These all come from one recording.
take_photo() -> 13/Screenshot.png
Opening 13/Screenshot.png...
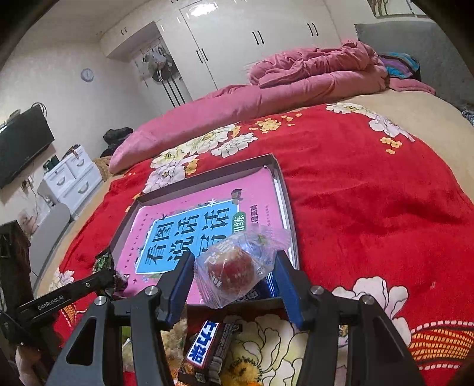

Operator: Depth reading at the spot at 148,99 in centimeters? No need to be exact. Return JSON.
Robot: {"estimate_cm": 267}
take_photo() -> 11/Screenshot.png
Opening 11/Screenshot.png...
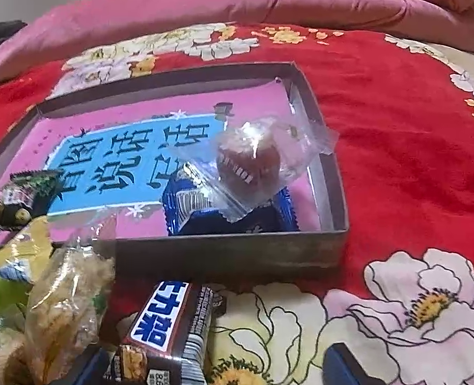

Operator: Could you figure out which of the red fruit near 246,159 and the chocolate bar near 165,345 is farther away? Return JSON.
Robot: {"estimate": "red fruit"}
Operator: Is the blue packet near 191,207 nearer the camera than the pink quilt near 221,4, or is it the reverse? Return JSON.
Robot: {"estimate": "blue packet"}
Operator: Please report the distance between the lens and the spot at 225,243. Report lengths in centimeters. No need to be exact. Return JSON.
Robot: {"estimate_cm": 14}
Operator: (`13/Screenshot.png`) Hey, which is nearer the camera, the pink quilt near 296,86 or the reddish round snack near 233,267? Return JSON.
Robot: {"estimate": "reddish round snack"}
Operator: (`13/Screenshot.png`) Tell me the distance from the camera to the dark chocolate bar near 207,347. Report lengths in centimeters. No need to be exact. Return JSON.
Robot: {"estimate_cm": 11}
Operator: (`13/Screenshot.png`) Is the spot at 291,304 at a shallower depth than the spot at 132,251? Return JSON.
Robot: {"estimate": true}
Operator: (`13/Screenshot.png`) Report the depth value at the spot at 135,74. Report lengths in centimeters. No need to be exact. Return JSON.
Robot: {"estimate_cm": 229}
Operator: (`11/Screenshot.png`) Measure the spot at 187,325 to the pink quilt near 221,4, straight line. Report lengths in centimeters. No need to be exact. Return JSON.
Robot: {"estimate_cm": 64}
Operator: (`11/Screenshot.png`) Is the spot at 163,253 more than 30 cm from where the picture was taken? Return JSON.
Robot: {"estimate": false}
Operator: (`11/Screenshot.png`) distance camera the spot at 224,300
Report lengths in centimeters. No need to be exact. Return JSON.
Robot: {"estimate_cm": 15}
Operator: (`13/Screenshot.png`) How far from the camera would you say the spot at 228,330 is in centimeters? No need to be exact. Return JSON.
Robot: {"estimate_cm": 13}
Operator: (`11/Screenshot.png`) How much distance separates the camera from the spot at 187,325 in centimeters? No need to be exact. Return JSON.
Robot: {"estimate_cm": 10}
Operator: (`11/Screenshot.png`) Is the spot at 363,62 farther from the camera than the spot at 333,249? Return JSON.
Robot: {"estimate": true}
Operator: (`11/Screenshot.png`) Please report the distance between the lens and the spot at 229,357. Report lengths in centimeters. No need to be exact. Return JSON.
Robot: {"estimate_cm": 12}
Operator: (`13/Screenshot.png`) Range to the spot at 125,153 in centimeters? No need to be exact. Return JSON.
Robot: {"estimate_cm": 69}
